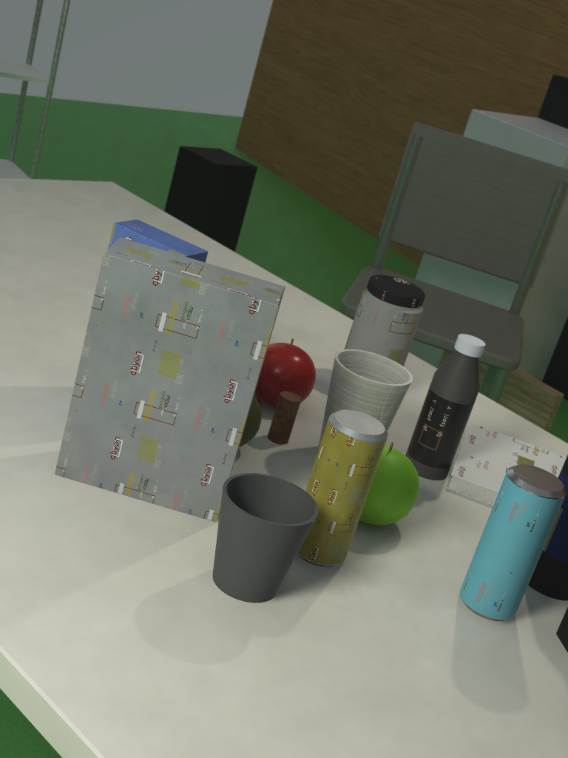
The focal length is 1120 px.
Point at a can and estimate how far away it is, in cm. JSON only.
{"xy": [512, 542], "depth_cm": 95.7}
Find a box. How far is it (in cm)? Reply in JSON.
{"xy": [166, 377], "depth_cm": 96.8}
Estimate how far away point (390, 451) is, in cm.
107.7
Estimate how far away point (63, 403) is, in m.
1.15
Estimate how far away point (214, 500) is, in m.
1.01
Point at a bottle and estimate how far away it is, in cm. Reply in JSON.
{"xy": [447, 410], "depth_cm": 119.1}
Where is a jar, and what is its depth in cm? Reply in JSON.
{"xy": [387, 317], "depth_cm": 134.8}
